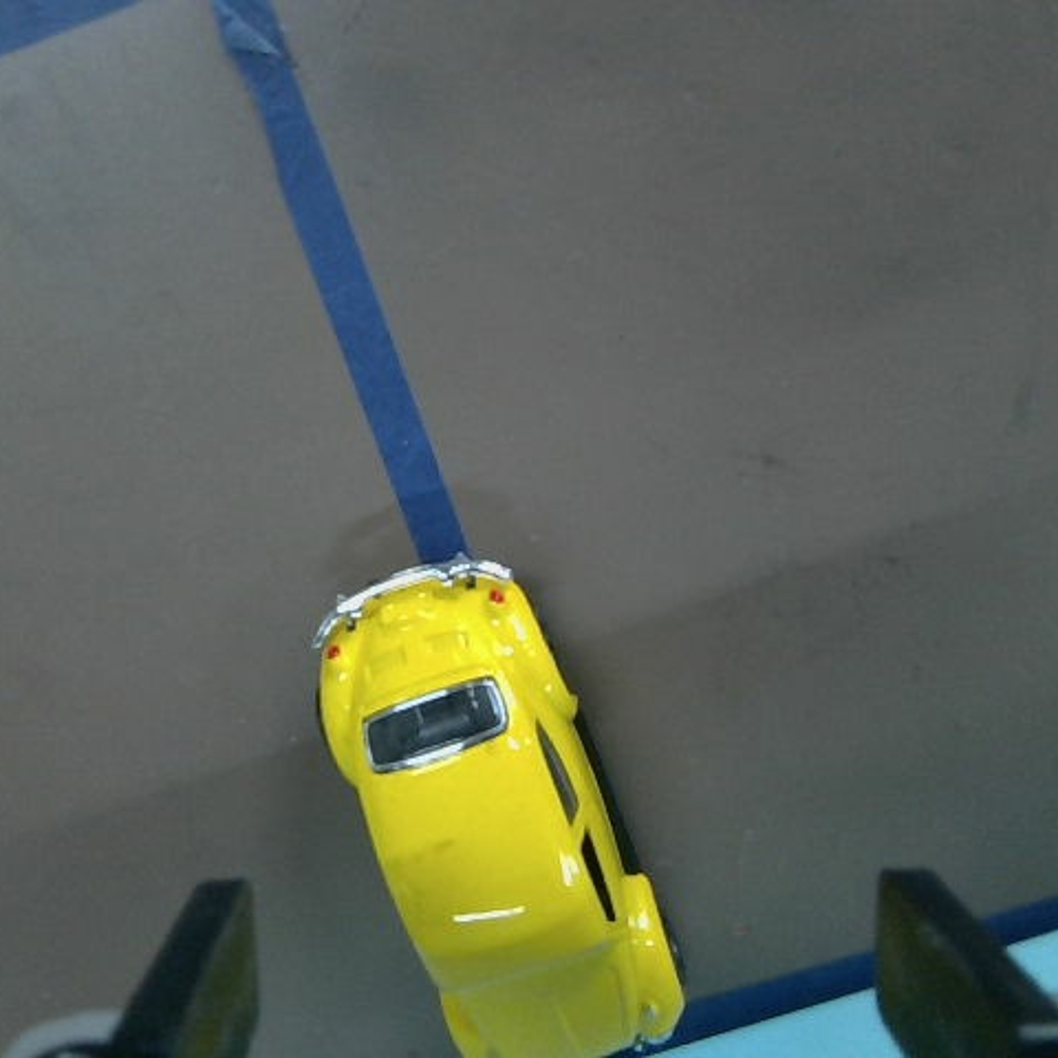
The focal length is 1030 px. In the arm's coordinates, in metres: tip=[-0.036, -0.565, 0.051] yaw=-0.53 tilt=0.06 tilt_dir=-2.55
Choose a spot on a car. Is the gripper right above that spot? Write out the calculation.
Car: at (490, 827)
Going straight down, the gripper lands at: (553, 837)
Error right in the picture ≈ -0.011 m
Error up in the picture ≈ 0.003 m
Picture right, in the arm's axes = (cos(yaw), sin(yaw)) = (cos(-0.53), sin(-0.53)) = (0.863, -0.506)
Picture up, in the arm's axes = (-sin(yaw), cos(yaw)) = (0.506, 0.863)
Move = error right × picture right + error up × picture up = -0.011 × (0.863, -0.506) + 0.003 × (0.506, 0.863) = (-0.008, 0.008) m
Target = tip + move = (-0.036, -0.565) + (-0.008, 0.008) = (-0.044, -0.557) m
Distance to move = √((-0.008)² + 0.008²) = 0.011 m
Lined up (within 0.02 m)? 0.011 < 0.02, so yes
